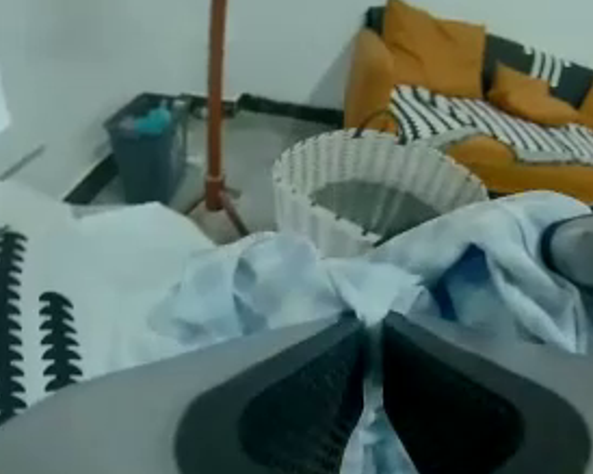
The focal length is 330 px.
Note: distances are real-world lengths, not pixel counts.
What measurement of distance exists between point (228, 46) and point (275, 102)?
0.36 meters

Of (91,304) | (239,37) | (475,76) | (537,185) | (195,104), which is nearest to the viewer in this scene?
(91,304)

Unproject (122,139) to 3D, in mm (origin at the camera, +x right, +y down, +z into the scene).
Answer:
(-492, -249, 862)

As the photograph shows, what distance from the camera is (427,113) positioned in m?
0.95

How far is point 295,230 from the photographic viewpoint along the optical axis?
587mm

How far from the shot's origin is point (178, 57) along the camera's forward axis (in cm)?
129.0

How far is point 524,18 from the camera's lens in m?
1.07

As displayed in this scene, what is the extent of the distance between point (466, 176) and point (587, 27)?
1.42 meters

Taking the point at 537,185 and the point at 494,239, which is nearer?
the point at 494,239

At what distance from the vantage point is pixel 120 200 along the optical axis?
41.36 inches

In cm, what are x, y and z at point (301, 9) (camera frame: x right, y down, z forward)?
(-1.0, -98.2, 122.0)

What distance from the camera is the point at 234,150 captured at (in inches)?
53.32

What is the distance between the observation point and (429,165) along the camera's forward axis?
72.7 cm

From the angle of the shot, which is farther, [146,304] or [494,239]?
[146,304]

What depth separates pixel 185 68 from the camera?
139.3cm

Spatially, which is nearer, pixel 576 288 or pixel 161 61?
pixel 576 288

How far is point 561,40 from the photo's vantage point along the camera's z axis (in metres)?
1.09

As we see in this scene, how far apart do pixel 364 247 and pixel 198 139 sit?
1119 millimetres

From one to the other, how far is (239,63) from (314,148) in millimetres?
1033

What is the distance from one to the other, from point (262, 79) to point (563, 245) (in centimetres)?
160.3

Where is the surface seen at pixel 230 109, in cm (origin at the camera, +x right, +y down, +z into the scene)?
(-33.4, -60.0, 151.2)

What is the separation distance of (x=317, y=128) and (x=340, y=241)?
120.0cm

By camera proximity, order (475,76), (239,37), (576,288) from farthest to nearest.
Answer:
(239,37)
(475,76)
(576,288)
